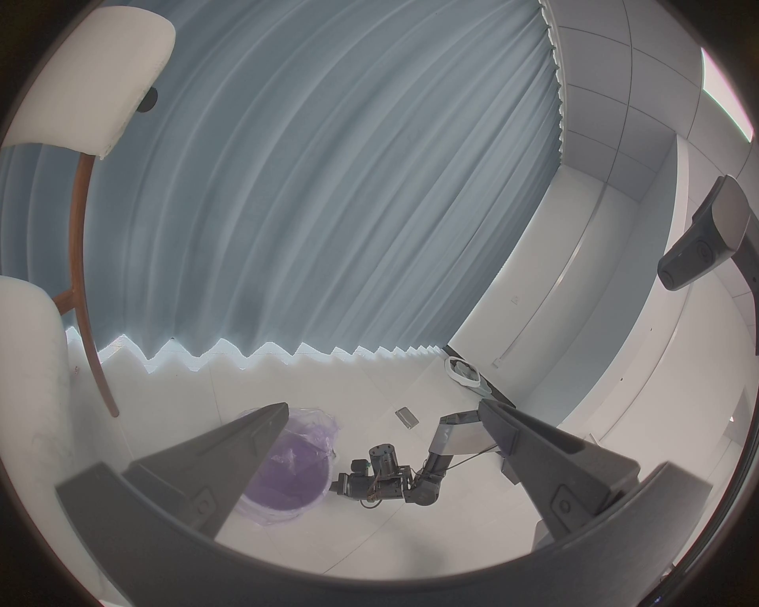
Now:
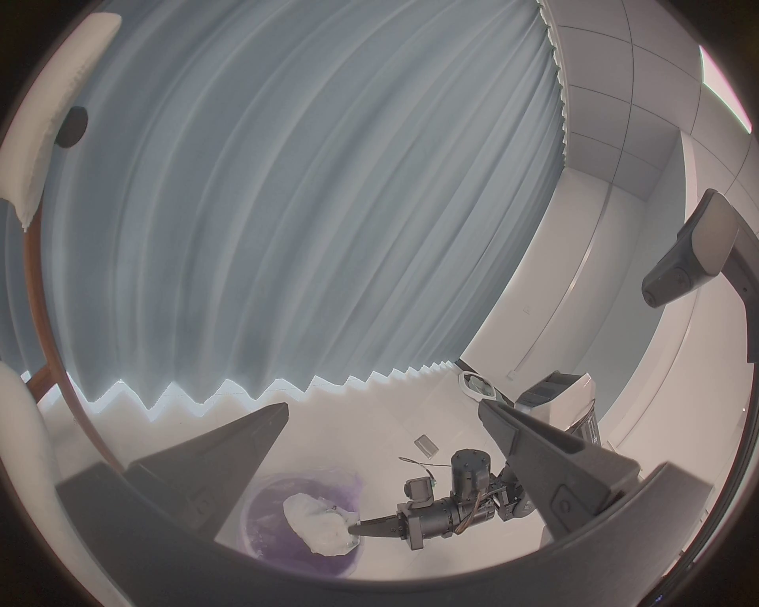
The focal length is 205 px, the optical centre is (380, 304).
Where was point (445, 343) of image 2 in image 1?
[432, 326]
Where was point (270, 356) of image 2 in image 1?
[262, 315]
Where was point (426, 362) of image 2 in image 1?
[413, 344]
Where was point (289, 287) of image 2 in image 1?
[283, 252]
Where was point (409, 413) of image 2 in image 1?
[392, 387]
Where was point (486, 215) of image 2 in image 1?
[472, 203]
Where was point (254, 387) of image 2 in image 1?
[246, 345]
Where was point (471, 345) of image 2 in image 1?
[459, 332]
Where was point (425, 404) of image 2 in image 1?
[408, 382]
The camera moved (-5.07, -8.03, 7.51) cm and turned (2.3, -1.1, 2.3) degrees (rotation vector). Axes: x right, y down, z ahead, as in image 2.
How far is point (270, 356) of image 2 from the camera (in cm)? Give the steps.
Match in image 1: (262, 315)
Lens distortion: too large to triangulate
Estimated depth ~ 58.9 cm
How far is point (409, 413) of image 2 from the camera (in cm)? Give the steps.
Match in image 1: (392, 387)
Lens distortion: too large to triangulate
Estimated depth ~ 109.2 cm
